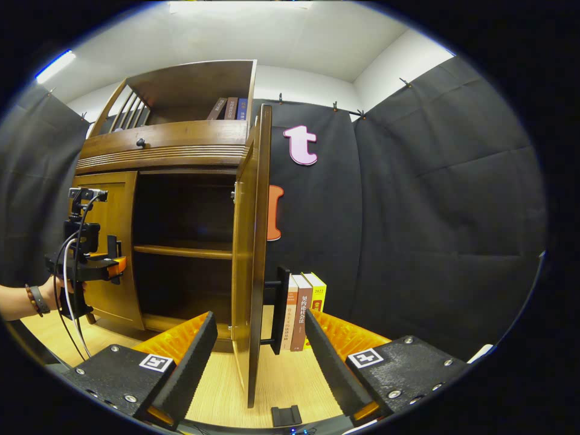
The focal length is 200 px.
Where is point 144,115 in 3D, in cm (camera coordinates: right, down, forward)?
(-77.4, -67.8, 70.1)

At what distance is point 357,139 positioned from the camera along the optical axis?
1174mm

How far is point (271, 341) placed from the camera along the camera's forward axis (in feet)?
0.677

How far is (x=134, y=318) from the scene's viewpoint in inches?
13.83

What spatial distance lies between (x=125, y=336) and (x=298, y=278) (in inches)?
26.81

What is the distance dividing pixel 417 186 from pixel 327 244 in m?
0.597

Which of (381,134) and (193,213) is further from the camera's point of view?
(381,134)

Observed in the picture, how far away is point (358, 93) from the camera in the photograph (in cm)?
167.2

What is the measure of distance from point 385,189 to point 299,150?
547 mm

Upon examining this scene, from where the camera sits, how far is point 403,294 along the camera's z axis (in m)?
0.752

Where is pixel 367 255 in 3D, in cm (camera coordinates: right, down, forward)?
(44.8, 23.5, 101.8)

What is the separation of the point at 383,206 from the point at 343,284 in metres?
0.534

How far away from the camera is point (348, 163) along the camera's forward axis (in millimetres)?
1105

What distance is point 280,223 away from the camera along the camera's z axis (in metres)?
1.022

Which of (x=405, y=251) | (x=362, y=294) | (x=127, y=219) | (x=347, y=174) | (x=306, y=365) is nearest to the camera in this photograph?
(x=127, y=219)

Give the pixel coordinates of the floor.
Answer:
(225, 387)

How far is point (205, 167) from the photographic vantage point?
1.418 feet

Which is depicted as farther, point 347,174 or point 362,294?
point 347,174
